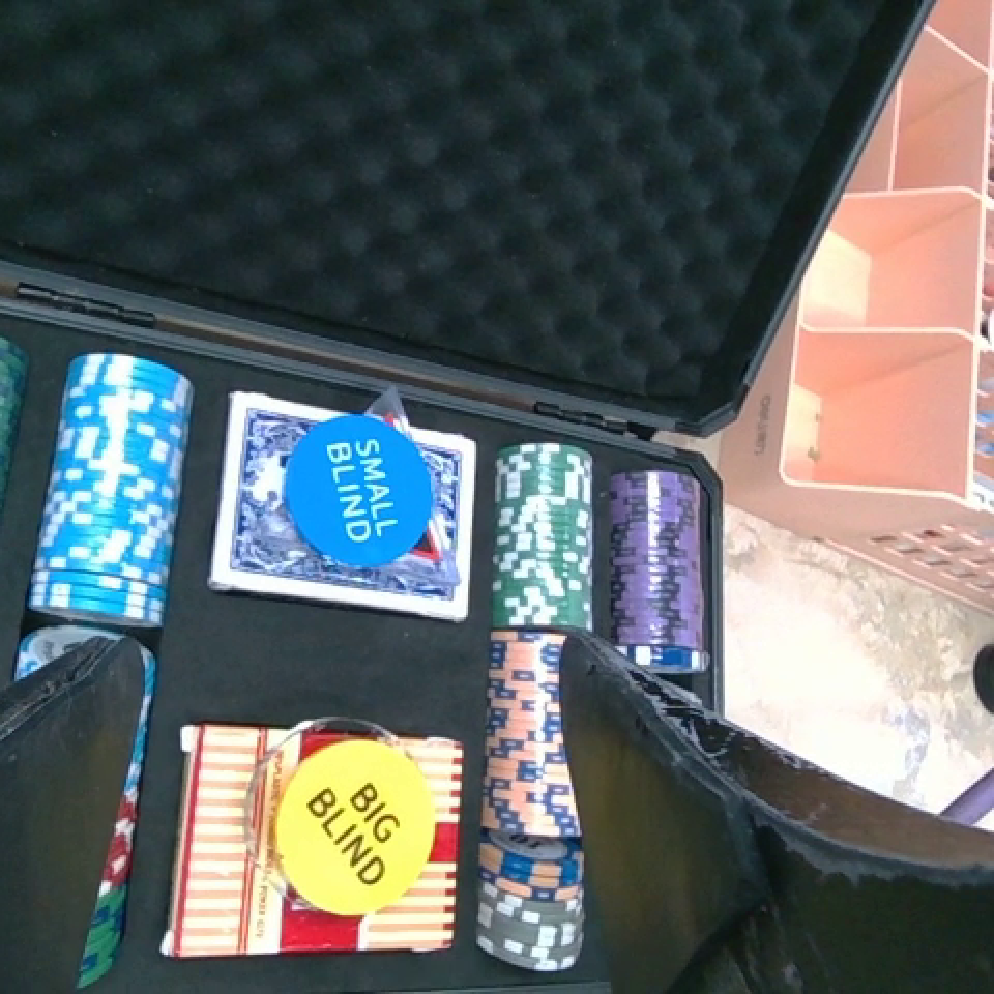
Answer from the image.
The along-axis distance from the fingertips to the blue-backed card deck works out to 4 inches.
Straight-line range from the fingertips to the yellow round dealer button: 5 inches.
